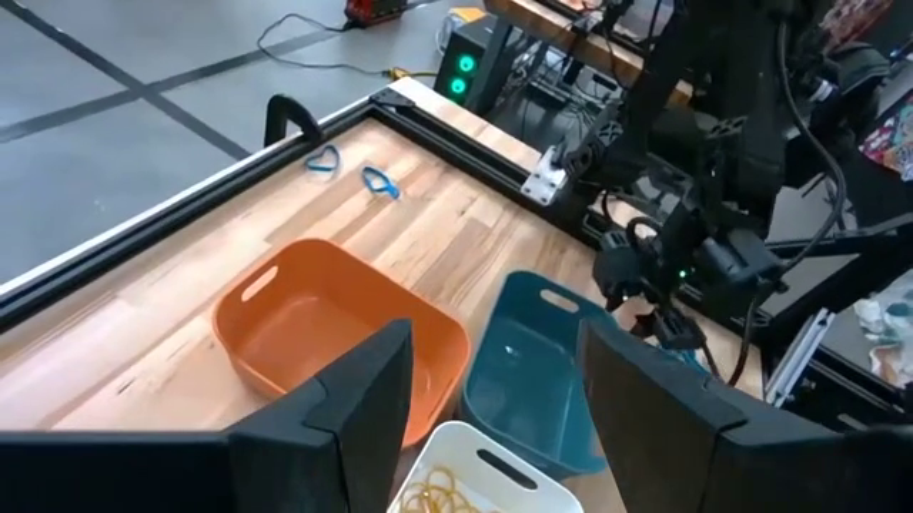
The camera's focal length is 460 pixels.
If someone looks at a mirrored copy of this photo, which side, left or right, should they search for the orange basket located at (315, 299)?
right
With pixel x increasing to the right, is the orange basket located at (315, 299)'s x-coordinate minus the image centre's x negative or positive?
negative
